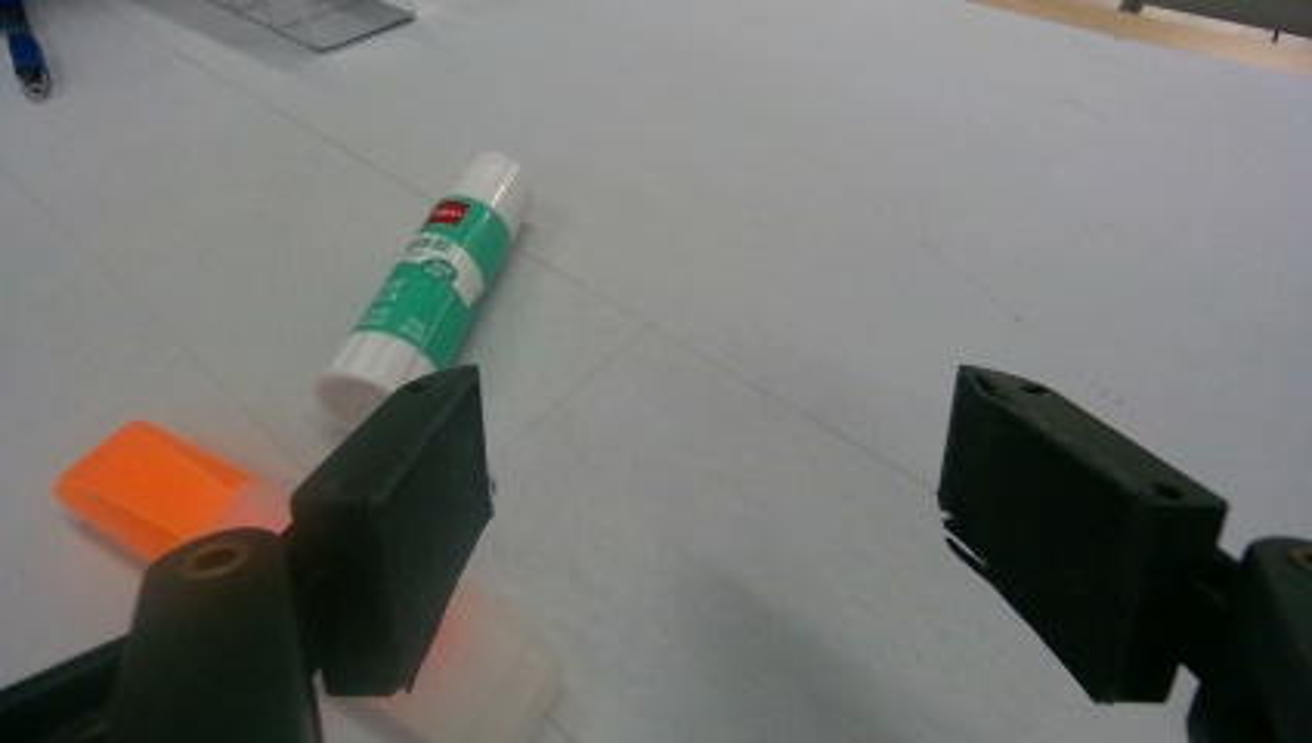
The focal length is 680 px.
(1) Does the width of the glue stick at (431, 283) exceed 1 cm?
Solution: Yes.
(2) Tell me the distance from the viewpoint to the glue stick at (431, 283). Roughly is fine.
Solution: ~17 cm.
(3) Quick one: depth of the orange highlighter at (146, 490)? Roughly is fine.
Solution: ~14 cm.
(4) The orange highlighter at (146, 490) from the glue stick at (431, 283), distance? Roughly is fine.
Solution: ~8 cm.
